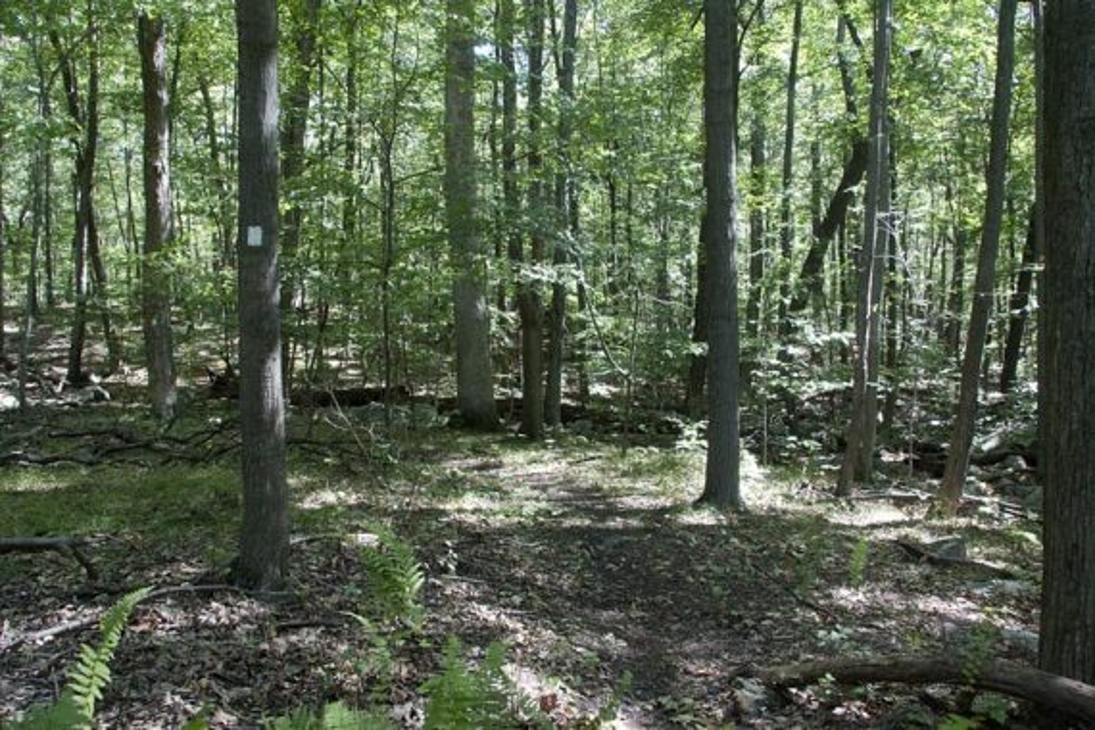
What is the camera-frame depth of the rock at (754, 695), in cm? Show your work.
Opposite edges: (752, 678), (752, 716)
True size across the line of sight ≈ 21.5 cm
Apparent size = 716 − 678 = 38 px
Focal length ≈ 830 px
Depth = focal length × true size ÷ apparent size = 830 × 21.5 ÷ 38 = 469.6 cm
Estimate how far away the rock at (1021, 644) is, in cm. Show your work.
Opposite edges: (1000, 640), (1038, 640)
True size across the line of sight ≈ 26.3 cm
Apparent size = 1038 − 1000 = 38 px
Depth = focal length × true size ÷ apparent size = 830 × 26.3 ÷ 38 = 574.4 cm
